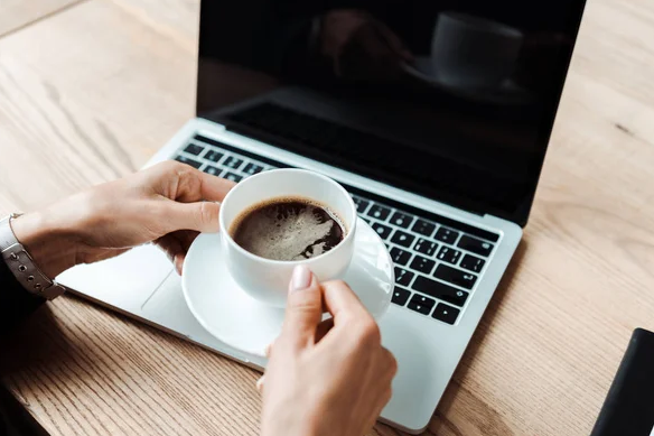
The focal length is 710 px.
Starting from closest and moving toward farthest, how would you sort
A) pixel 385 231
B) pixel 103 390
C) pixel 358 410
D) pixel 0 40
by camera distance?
pixel 358 410
pixel 103 390
pixel 385 231
pixel 0 40

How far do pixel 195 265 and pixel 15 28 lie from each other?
640 mm

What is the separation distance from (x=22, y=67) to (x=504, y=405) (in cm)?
81

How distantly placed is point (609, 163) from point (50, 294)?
70cm

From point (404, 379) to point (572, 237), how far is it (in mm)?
304

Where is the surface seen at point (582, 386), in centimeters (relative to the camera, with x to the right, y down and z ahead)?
(25, 16, 70)

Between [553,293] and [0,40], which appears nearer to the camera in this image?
[553,293]

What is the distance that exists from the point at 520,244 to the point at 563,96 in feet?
0.98

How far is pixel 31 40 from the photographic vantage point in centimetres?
108

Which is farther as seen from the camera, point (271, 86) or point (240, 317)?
point (271, 86)

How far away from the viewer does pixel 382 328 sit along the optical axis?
0.71 metres

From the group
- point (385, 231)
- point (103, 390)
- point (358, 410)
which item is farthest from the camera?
point (385, 231)

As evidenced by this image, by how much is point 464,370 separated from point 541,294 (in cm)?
14

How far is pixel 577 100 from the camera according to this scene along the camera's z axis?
1.01m

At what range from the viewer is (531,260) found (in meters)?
0.82

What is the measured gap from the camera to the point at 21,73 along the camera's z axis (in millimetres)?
1029

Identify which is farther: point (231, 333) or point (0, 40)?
point (0, 40)

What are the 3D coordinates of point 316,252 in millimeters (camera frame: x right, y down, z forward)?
(-10, 33, 678)

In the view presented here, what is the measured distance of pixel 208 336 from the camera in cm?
71

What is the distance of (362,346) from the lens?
0.56 m

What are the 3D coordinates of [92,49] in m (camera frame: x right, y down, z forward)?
(-0.35, -0.25, 1.07)

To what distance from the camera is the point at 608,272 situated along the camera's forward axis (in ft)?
2.63

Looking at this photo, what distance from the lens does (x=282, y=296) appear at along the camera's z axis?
63 centimetres
